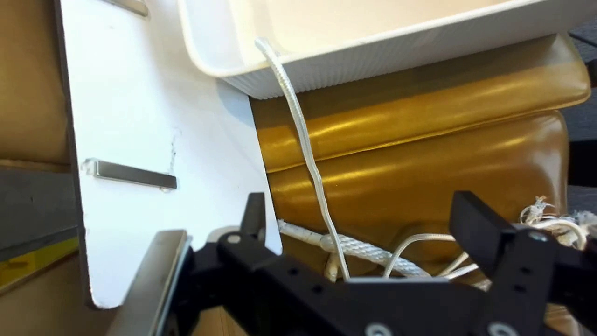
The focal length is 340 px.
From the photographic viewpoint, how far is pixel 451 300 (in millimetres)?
84

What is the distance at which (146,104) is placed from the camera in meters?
0.24

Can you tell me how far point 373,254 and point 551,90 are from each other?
0.26 m

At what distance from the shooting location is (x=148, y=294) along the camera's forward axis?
0.09 m

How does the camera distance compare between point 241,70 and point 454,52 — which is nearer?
point 241,70

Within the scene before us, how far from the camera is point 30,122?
17.4 cm

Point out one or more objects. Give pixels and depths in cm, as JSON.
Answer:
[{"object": "white panel", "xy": [186, 126], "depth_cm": 27.5}]

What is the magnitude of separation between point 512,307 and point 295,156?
321mm

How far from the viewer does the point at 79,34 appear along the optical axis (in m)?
0.21

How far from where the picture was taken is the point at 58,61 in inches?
7.98

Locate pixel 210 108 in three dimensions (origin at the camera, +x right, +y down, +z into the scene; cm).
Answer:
(-8.0, -5.5, 31.3)

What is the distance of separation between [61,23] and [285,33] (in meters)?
0.23

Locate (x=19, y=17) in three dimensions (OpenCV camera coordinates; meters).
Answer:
(-0.154, -0.083, 0.189)

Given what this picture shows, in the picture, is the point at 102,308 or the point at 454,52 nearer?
the point at 102,308

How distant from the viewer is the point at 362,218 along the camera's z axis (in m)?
0.39

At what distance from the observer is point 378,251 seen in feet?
1.27

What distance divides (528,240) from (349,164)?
11.33 inches

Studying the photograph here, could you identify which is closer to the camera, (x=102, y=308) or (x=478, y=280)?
(x=102, y=308)
